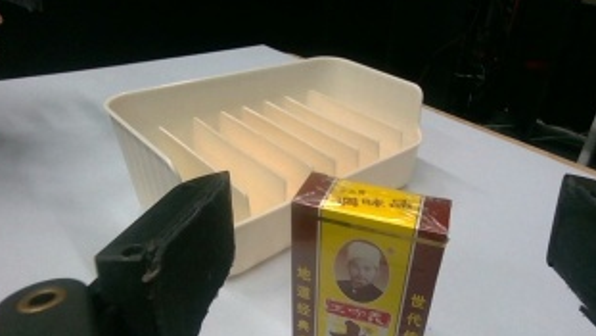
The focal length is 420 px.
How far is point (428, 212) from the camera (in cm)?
15.6
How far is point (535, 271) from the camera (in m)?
0.315
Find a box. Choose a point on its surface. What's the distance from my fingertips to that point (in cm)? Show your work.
Where the fingertips would meet: at (383, 202), depth ≈ 11.2 cm
Box: at (368, 229), depth ≈ 15.4 cm
Ahead = object depth - fingertip depth = 15.4 - 11.2 = 4.2 cm
Right of the fingertips ≈ -0.2 cm
Down from the fingertips ≈ 1.2 cm
Distance = √(ahead² + right² + down²) = √(4.2² + (-0.2)² + 1.2²) = 4.4 cm
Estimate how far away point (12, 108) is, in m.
0.484
